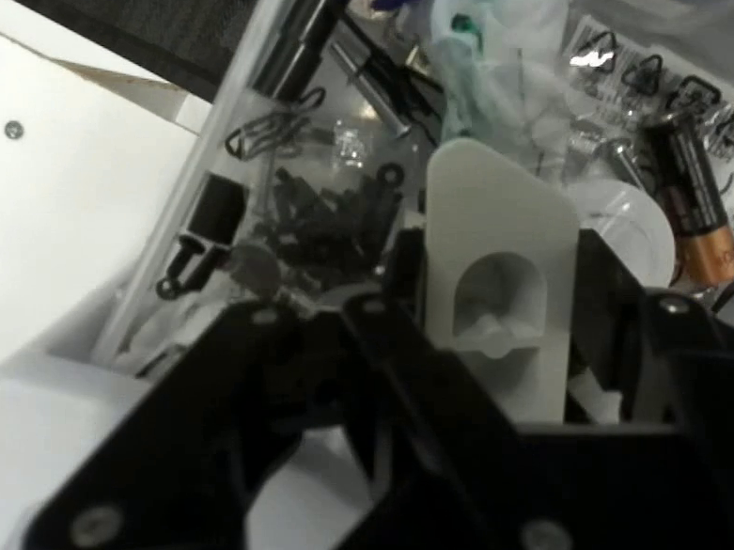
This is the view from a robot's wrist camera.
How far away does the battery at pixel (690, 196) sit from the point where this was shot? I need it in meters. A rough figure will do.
0.18
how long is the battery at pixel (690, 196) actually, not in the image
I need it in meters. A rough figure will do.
0.05
